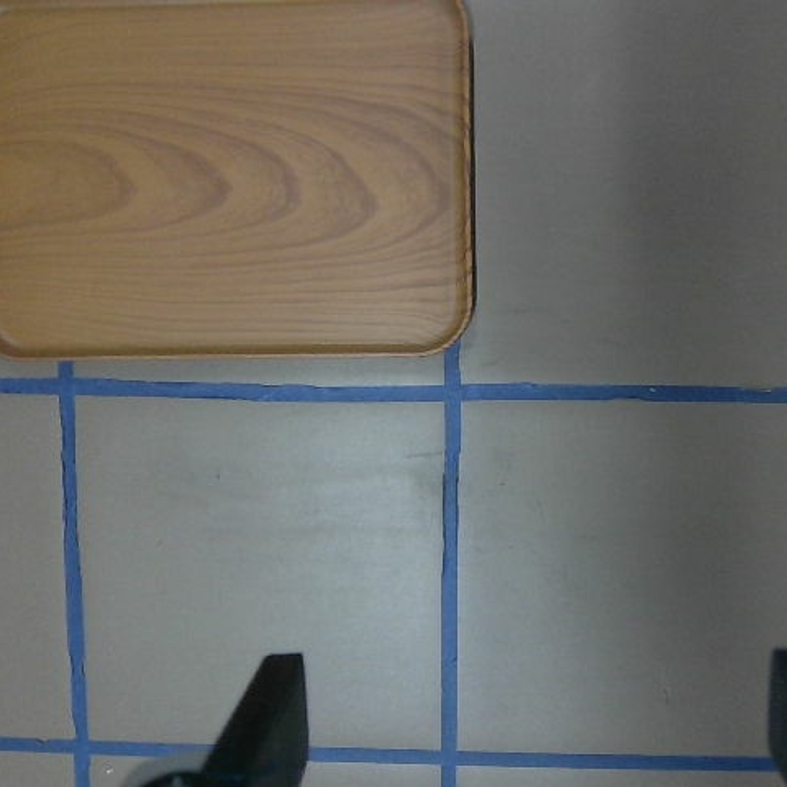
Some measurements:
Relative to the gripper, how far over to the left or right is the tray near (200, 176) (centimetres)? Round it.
18 centimetres to the left, roughly.
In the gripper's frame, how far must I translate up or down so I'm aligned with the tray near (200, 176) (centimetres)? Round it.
Move 16 centimetres up.
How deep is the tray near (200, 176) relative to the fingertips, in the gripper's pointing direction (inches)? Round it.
Close to 13 inches.
